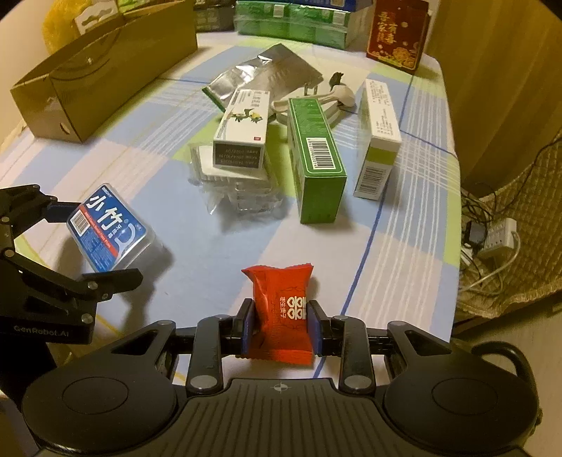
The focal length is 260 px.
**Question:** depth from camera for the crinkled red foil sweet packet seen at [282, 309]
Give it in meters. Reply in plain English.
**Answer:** Estimated at 0.13m.

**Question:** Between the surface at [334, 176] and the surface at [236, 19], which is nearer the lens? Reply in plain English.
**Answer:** The surface at [334, 176], I think.

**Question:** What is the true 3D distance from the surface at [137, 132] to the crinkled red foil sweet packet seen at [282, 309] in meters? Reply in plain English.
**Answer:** roughly 0.31m

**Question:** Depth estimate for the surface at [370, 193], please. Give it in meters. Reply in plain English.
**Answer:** About 0.23m from the camera.

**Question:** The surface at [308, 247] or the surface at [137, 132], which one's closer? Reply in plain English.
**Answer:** The surface at [308, 247] is nearer.

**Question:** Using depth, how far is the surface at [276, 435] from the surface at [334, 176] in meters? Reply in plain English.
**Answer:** Looks like 0.16m.

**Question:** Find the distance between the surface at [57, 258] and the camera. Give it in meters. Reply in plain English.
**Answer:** Estimated at 0.20m.

